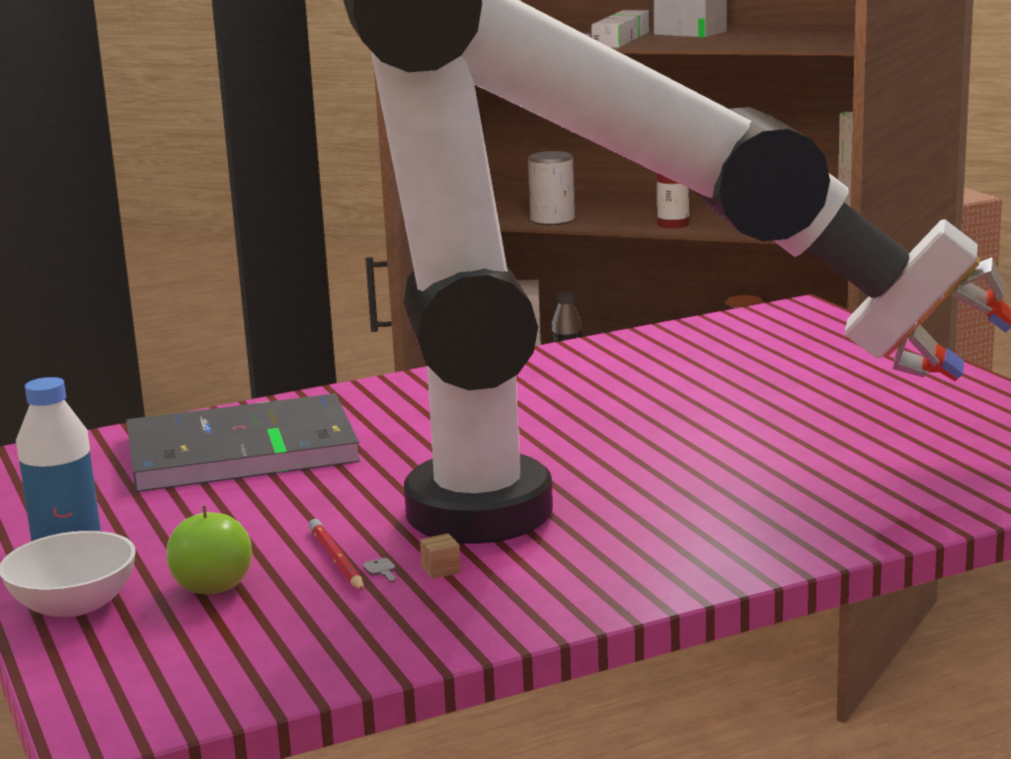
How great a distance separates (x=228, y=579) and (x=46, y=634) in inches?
5.43

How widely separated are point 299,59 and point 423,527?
1.48m

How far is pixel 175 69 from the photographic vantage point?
5.06 meters

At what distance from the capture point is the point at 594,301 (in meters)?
3.05

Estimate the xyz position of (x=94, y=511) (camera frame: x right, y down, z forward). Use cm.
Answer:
(-33.3, 10.7, 135.2)

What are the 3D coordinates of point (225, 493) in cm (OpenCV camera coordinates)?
(-24.6, 10.0, 147.0)

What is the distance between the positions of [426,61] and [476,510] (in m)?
0.36

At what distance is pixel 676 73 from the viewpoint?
285.6cm

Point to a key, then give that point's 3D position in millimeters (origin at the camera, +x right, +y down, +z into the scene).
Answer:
(380, 568), at (-98, 148, 1308)

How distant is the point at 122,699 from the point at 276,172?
1668mm

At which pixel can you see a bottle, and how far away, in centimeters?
(55, 463), 131.6 centimeters

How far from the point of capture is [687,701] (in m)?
2.45

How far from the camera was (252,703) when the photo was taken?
1128 mm

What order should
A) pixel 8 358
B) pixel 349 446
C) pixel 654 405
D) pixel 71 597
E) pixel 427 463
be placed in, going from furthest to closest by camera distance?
pixel 8 358
pixel 654 405
pixel 349 446
pixel 427 463
pixel 71 597

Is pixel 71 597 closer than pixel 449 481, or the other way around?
pixel 71 597

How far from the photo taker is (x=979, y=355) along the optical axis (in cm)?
304.4

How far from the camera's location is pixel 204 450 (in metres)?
1.52

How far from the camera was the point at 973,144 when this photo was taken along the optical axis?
4.35 m

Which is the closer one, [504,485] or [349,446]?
[504,485]
